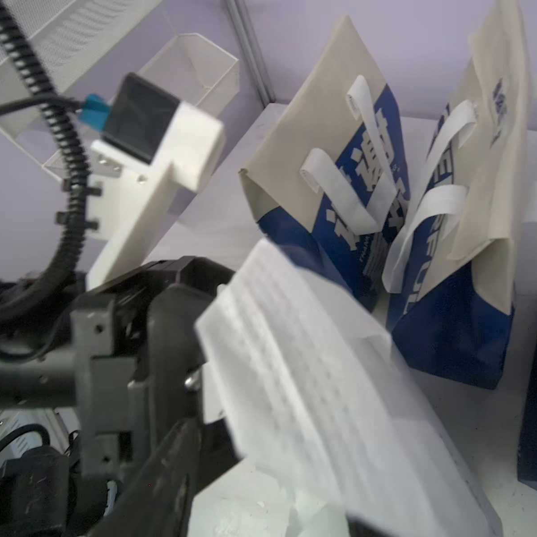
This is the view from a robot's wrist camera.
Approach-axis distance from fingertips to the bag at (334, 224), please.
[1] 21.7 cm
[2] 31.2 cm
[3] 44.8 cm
[1] 21.7 cm
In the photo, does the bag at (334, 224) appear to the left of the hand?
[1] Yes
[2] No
[2] No
